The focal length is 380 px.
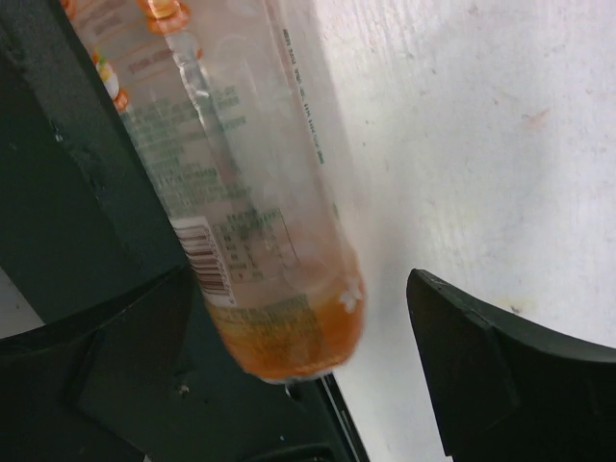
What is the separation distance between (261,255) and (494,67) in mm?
121

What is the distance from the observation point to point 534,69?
0.498 feet

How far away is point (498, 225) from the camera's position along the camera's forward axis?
181 mm

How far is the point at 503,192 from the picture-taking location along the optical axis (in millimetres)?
174

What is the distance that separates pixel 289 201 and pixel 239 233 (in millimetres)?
19

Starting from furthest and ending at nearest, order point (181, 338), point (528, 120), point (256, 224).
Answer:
point (528, 120) > point (181, 338) > point (256, 224)

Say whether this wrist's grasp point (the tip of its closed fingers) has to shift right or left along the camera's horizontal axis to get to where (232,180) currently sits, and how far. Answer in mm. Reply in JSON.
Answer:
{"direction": "left", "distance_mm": 19}

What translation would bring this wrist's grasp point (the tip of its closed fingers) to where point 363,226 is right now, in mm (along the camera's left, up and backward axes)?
(-31, 20, -35)

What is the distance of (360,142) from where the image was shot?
167mm

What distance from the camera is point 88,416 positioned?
3.08 inches

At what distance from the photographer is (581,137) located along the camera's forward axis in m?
0.16

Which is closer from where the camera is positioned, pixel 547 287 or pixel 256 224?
pixel 256 224

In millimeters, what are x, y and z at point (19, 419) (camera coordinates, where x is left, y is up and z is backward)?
(47, -31, -62)

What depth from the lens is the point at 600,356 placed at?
6.6 centimetres

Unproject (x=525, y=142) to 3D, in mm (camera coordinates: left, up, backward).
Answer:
(-96, 38, -164)

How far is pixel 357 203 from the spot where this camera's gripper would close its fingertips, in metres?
0.05

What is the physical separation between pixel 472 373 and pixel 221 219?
0.263 feet

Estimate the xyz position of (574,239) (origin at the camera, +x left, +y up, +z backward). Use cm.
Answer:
(-13.0, -0.5, -18.2)

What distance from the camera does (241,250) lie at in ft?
0.39

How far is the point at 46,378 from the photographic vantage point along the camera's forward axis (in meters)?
0.07

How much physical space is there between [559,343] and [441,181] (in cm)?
10.7

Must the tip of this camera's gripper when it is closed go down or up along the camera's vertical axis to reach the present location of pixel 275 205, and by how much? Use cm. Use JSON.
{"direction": "up", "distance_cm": 2.6}

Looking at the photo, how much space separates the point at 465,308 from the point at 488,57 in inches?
4.24

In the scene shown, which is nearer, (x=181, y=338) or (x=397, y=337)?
(x=181, y=338)

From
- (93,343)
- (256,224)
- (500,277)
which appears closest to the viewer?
(93,343)

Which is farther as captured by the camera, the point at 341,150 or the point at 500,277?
the point at 500,277

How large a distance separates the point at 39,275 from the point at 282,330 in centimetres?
15.5
